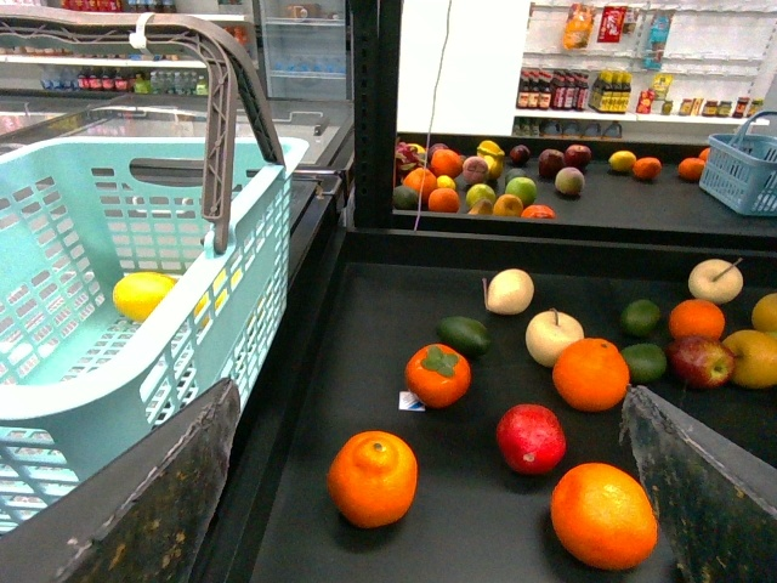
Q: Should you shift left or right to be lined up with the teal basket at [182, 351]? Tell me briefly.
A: That's left.
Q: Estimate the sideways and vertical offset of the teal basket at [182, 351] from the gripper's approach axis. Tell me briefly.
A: Shift 12.4 cm left and 9.3 cm down.
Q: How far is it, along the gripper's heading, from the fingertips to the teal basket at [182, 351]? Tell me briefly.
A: Approx. 14.2 cm.
